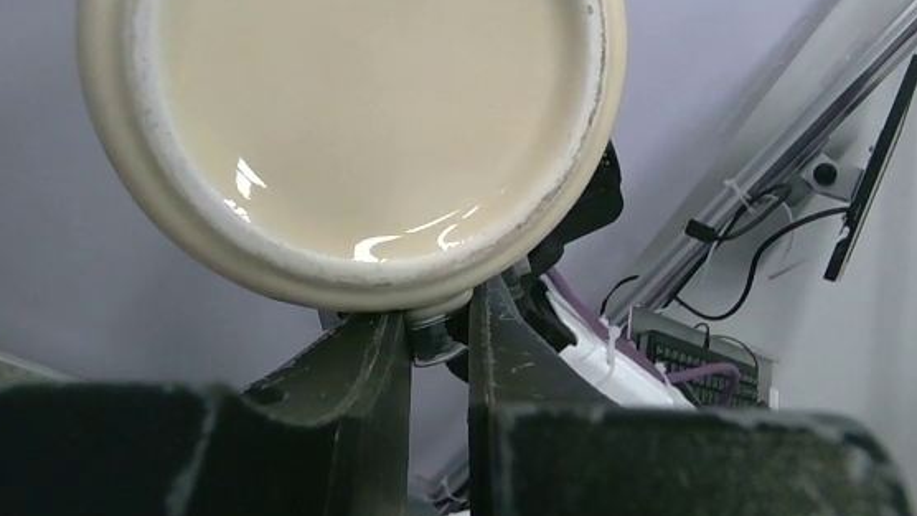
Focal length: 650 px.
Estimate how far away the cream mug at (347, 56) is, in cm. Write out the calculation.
Actual size ≈ 8.1 cm
Endpoints: (79, 56), (624, 56)
Size in pixels = 624 - 79 = 545 px
Depth = focal length * actual size / size in pixels = 650 * 8.1 / 545 = 9.7 cm
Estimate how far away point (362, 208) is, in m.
0.103
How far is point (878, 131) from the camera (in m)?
0.721
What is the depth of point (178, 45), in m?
0.092
